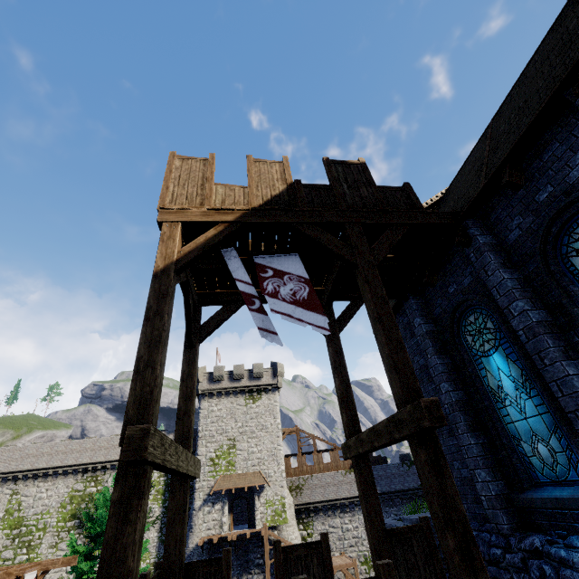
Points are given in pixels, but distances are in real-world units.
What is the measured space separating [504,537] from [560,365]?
4.13 m

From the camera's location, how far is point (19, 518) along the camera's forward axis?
30.2m

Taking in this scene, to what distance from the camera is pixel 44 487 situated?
3184 cm

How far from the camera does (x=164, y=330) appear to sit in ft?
14.6

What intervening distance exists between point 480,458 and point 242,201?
7.93 meters

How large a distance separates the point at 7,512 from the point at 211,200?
44.6 meters

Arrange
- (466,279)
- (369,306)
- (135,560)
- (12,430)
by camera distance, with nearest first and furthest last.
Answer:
(135,560) → (369,306) → (466,279) → (12,430)

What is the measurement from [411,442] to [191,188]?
6441 mm

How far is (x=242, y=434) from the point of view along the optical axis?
34.3 metres

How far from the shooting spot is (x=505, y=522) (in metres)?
5.91

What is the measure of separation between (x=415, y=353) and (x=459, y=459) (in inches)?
120

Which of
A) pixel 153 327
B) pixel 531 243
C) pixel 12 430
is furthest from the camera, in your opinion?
pixel 12 430

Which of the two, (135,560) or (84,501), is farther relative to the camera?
(84,501)

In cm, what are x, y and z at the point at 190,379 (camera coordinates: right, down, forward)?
(-237, 216, 694)

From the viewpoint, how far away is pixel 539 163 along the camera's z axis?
5.41m

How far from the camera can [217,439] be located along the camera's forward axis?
111 ft

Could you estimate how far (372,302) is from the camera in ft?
17.1

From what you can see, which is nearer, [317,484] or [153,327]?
[153,327]

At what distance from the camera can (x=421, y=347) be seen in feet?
30.3

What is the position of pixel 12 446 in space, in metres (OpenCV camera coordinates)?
(-31.85, 18.03, 33.25)

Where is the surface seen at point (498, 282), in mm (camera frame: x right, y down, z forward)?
(4229, -138, 5871)

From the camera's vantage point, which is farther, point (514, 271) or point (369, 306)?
point (514, 271)

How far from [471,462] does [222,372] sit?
33847 mm
